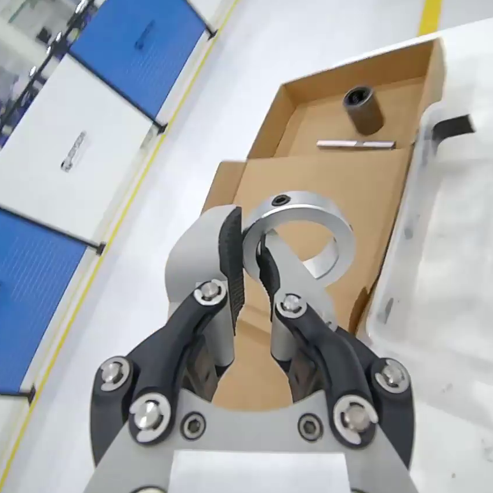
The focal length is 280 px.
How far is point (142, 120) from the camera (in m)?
2.886
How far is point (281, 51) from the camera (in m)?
2.205
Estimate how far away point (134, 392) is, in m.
0.067
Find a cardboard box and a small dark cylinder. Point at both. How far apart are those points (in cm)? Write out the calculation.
Cardboard box: at (365, 183), depth ≈ 38.9 cm
Small dark cylinder: at (360, 102), depth ≈ 44.4 cm
Gap across the image ≈ 14.2 cm
Depth gap = 44.4 − 38.9 = 5.5 cm
Total distance = √(gap across the image² + depth gap²) = √(14.2² + 5.5²) = 15.2 cm
